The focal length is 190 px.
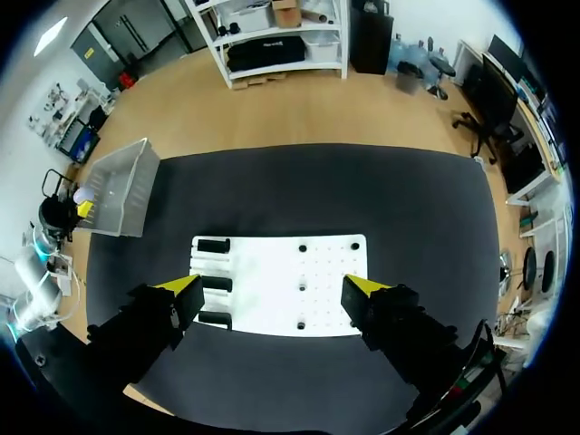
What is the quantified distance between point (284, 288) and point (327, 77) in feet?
6.274

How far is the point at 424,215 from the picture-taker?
0.271 meters

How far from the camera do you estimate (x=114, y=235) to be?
0.290 m

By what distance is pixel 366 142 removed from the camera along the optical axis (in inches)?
46.44

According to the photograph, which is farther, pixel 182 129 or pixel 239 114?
pixel 182 129

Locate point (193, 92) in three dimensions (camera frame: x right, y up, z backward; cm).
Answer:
(-101.3, 140.6, -180.1)

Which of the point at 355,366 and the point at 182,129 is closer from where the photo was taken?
the point at 355,366

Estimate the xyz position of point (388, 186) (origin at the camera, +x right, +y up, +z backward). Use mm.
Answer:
(195, 45, -302)

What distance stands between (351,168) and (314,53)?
64.38 inches

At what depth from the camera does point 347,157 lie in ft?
1.099

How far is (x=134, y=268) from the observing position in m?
0.343

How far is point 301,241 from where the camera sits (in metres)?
0.294

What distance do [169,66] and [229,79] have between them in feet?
7.745

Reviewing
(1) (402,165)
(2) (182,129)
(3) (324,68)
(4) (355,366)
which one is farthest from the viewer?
(2) (182,129)

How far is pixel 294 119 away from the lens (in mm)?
1353

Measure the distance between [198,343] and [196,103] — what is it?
7.002 ft

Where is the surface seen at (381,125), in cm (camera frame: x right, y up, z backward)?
(77.7, 65.2, -120.6)

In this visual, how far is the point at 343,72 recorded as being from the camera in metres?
1.393

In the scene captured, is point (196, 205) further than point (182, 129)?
No

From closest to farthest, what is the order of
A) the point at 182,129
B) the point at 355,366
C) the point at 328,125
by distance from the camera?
the point at 355,366
the point at 328,125
the point at 182,129

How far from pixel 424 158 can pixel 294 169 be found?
0.279m

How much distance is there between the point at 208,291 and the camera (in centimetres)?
29.2

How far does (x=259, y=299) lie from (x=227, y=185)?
21.8 centimetres
